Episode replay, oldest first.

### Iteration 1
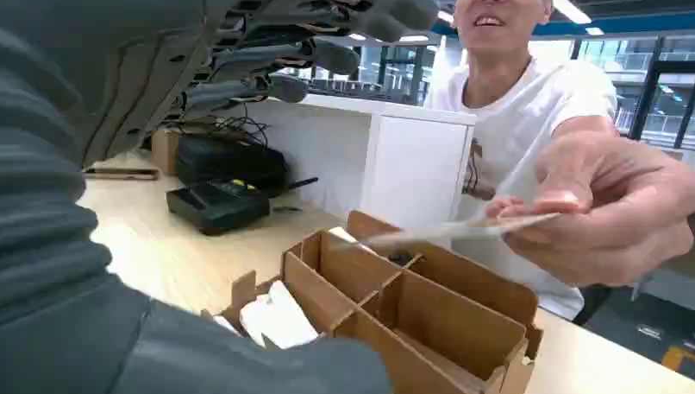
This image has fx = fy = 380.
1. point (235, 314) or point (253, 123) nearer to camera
point (235, 314)

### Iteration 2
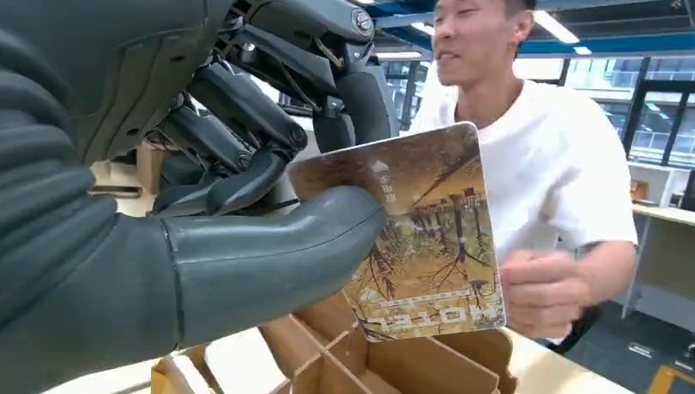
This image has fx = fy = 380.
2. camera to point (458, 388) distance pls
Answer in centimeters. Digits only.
23.4
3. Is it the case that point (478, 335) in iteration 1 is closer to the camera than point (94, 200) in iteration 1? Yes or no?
Yes.
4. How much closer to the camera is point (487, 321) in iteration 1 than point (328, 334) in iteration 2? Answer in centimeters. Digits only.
6.9
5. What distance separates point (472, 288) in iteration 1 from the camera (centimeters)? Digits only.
27.5
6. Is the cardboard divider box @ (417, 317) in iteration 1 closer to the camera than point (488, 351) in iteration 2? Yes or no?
No.
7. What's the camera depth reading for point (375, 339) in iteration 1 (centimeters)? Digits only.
24.6
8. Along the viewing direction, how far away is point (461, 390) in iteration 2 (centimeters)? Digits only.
23.2
